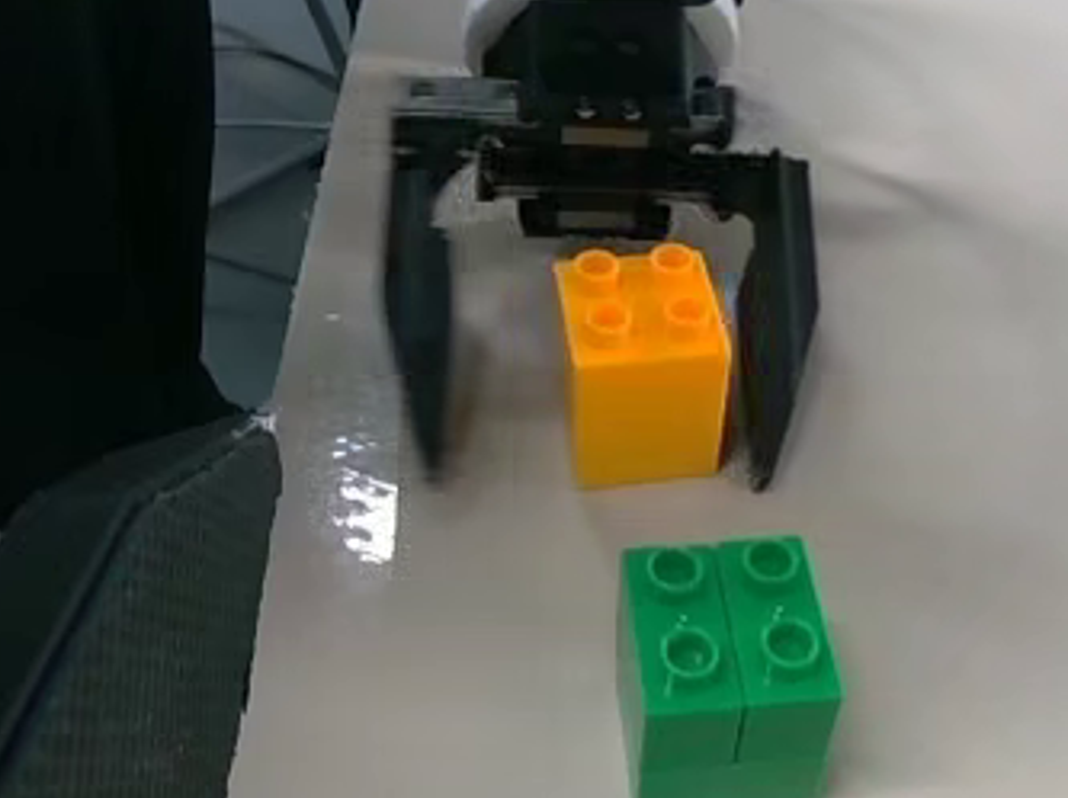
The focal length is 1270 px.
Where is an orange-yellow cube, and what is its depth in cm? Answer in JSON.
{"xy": [643, 354], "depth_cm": 24.1}
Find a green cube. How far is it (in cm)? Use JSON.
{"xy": [720, 671], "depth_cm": 19.2}
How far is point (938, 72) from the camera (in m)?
0.374
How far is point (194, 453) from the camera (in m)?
0.087
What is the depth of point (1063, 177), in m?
0.338
